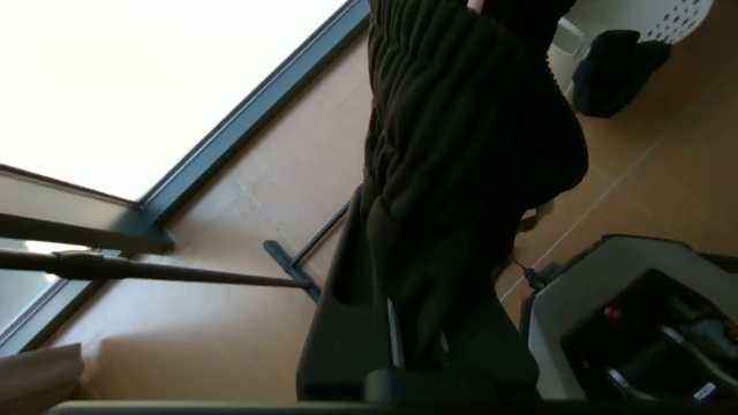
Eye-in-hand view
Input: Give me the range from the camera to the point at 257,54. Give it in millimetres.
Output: 1244
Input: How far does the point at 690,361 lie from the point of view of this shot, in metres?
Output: 0.76
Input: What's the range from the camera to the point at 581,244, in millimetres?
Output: 1083
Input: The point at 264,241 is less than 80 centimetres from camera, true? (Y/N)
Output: N
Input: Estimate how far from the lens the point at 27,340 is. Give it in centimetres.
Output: 121
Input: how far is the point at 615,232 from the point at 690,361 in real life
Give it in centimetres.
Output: 40
